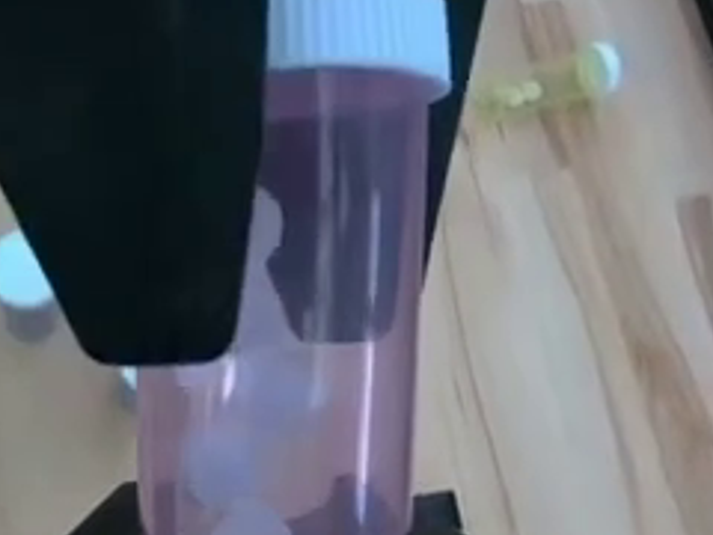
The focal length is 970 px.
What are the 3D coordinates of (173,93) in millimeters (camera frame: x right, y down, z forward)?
(-12, -11, 64)

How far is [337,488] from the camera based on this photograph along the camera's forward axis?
0.252 ft

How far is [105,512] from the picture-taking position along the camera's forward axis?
92mm

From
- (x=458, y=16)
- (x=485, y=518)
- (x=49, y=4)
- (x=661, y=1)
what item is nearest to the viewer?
(x=49, y=4)

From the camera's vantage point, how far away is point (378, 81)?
0.082 metres

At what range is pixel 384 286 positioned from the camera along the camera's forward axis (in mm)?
81

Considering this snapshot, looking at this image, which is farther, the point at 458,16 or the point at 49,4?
the point at 458,16

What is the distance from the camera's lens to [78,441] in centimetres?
36.0

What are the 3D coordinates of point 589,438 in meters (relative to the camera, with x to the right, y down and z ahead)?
(0.105, 0.080, 0.473)

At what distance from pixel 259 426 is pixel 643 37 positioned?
1.698 feet

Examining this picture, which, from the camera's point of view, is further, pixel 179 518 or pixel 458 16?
pixel 458 16

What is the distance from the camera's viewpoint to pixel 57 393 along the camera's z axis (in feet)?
1.194

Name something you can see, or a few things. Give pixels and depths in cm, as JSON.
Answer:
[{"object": "pink-purple medicine bottle", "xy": [277, 417], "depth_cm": 7.5}]

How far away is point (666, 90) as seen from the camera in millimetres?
546

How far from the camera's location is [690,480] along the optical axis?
480mm

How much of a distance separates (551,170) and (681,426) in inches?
5.39

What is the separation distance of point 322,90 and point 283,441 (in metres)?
0.028

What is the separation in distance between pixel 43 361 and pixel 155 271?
12.52 inches
